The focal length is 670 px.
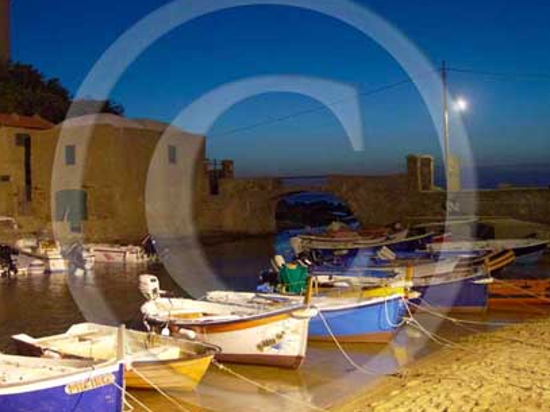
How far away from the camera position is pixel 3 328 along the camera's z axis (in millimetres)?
15289

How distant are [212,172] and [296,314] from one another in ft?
108

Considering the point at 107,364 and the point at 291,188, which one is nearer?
the point at 107,364

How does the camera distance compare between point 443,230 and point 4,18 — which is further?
point 4,18

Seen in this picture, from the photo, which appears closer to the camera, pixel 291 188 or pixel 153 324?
pixel 153 324

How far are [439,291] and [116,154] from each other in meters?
23.1

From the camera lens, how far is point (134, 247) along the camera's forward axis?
93.9 ft

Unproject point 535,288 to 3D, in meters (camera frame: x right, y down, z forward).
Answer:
(6.15, 1.95, 16.15)

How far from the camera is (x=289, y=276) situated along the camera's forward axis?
14.3 m

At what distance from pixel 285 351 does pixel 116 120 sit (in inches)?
1064

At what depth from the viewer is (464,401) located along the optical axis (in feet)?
26.2

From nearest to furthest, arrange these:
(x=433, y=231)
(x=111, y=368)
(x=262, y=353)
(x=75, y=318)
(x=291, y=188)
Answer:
(x=111, y=368) → (x=262, y=353) → (x=75, y=318) → (x=433, y=231) → (x=291, y=188)

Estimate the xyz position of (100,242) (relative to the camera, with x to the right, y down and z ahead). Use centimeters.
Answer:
(-884, 185, 3383)

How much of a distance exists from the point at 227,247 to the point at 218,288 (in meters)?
13.4

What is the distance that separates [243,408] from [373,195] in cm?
2768

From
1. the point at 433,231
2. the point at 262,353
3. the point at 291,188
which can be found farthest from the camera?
the point at 291,188

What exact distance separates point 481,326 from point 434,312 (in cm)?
109

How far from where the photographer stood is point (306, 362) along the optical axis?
463 inches

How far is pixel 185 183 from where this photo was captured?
39488 millimetres

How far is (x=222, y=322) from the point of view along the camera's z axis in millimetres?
11416

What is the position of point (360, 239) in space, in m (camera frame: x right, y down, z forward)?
(3.17, 1.26, 25.33)

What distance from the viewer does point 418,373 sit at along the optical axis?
10298 mm

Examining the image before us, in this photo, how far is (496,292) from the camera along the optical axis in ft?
53.6
